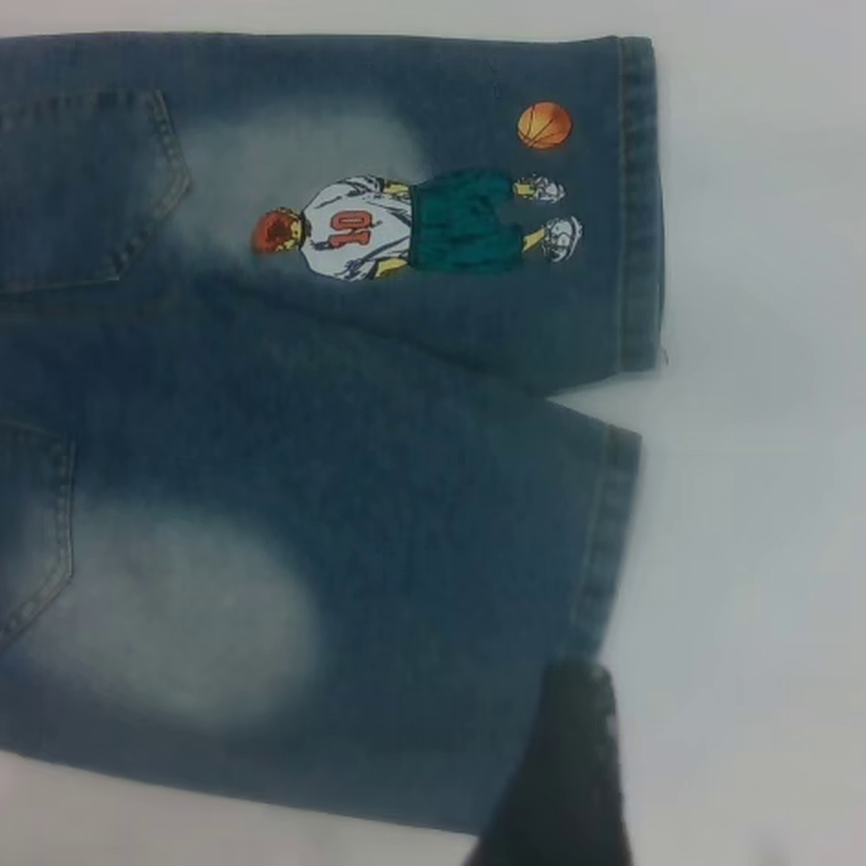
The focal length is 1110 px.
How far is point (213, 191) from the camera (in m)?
0.61
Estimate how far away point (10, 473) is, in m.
0.55
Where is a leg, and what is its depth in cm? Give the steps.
Position in the image: (282, 573)
Edge pixels: (209, 790), (291, 310)
Size in pixels = sqrt((291 - 209)^2 + (790 - 310)^2) = 487 px
Real size ≈ 23.1 cm
Depth = focal length * real size / size in pixels = 1110 * 23.1 / 487 = 52.7 cm
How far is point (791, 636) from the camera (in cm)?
47.5
